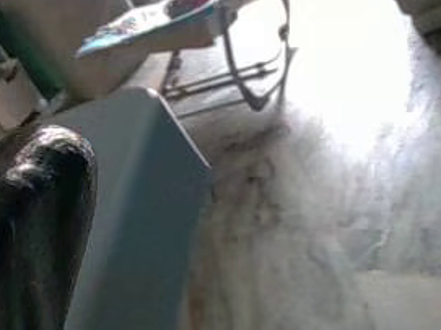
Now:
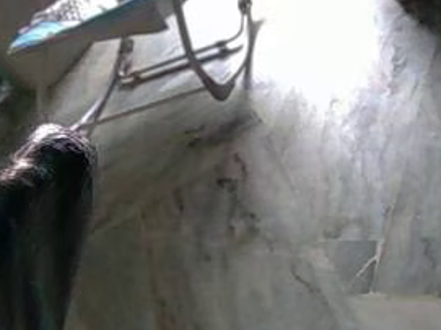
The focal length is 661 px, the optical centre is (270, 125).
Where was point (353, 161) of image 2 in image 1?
[368, 166]
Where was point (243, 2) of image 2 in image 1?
[282, 30]
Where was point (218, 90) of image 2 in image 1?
[256, 101]
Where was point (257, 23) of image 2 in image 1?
[293, 50]
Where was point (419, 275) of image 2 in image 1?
[415, 257]
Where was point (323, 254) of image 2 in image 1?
[335, 239]
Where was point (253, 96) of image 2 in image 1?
[284, 110]
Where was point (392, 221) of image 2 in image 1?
[398, 215]
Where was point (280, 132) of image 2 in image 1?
[307, 140]
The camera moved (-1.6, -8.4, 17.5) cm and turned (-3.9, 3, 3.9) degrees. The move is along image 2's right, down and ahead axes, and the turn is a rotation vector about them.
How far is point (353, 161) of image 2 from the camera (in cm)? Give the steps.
Match in image 1: (368, 166)
Lens distortion: small
Without the rotation = (368, 166) rotated by (3.9, -3, -3.9) degrees = (334, 115)
Shift in y = 115 - 161 = -46 px
Pixels from centre = 115 - 125 = -10 px
Depth = (focal length * move down - pixels from centre * move ahead) / shift = (661 * (-8.4) - (-10) * 17.5) / (-46) = (-5552.4 - (-175)) / (-46) = -5377.4 / (-46) = 116.9 cm
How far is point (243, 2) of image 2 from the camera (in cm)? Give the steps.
Match in image 1: (282, 30)
Lens distortion: small
Without the rotation = (282, 30) rotated by (3.9, -3, -3.9) degrees = (239, -16)
Shift in y = -16 - 2 = -18 px
Pixels from centre = -16 - 125 = -141 px
Depth = (focal length * move down - pixels from centre * move ahead) / shift = (661 * (-8.4) - (-141) * 17.5) / (-18) = (-5552.4 - (-2467.5)) / (-18) = -3084.9 / (-18) = 171.4 cm
